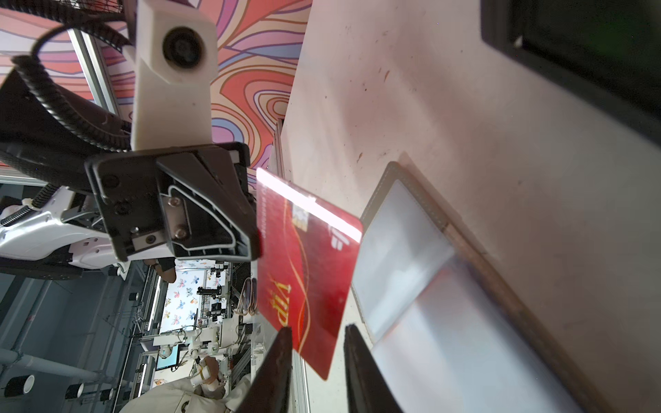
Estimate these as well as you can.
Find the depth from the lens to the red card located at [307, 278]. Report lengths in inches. The range from the camera to the red card located at [307, 278] is 3.9 inches.
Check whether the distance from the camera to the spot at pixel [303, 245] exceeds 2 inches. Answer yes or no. yes
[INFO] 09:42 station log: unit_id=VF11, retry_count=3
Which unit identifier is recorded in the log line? VF11
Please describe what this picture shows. A robotic gripper is holding a red card with gold lettering above a pale surface, with a colourful swirling mural and a cluttered workspace in the background.
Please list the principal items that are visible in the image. Robotic gripper, card, tray-like object, coiled cable, patterned mural
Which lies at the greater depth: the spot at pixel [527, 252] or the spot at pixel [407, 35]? Comparing the spot at pixel [527, 252] with the spot at pixel [407, 35], the object at greater depth is the spot at pixel [407, 35].
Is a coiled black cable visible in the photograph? Yes, a coiled black cable is visible.
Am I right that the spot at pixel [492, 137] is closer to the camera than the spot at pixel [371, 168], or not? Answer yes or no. yes
